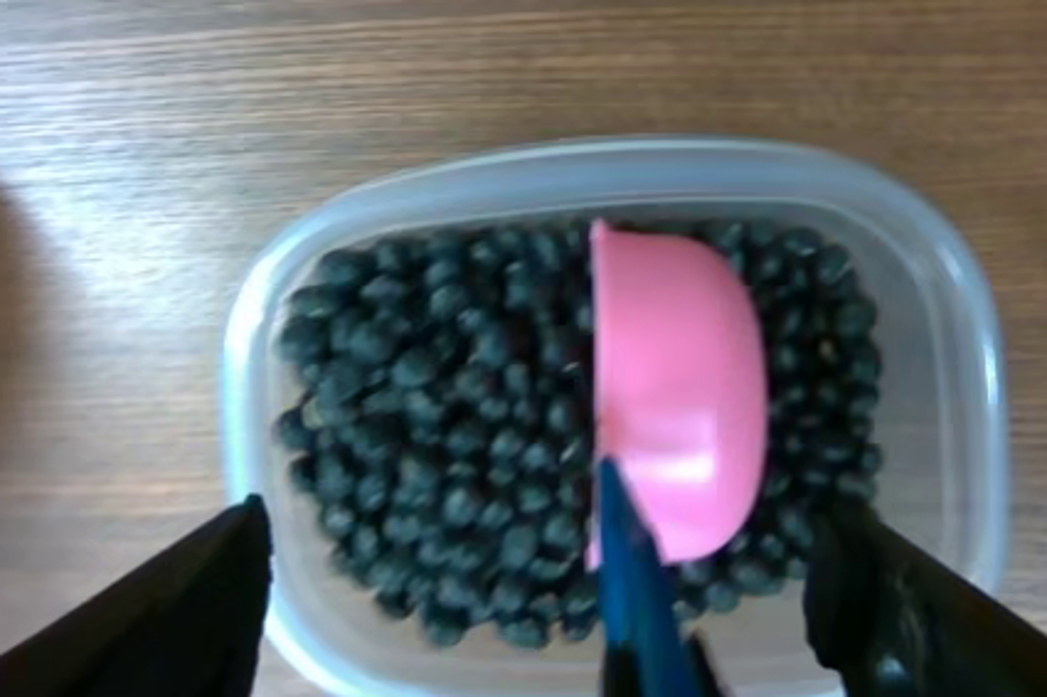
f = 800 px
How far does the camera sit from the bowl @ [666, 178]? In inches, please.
6.4 inches
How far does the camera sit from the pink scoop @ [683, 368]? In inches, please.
6.3 inches
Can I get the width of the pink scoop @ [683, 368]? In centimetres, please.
3.6 centimetres
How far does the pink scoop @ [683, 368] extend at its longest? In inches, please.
2.7 inches
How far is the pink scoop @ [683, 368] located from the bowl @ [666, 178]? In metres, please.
0.038 metres
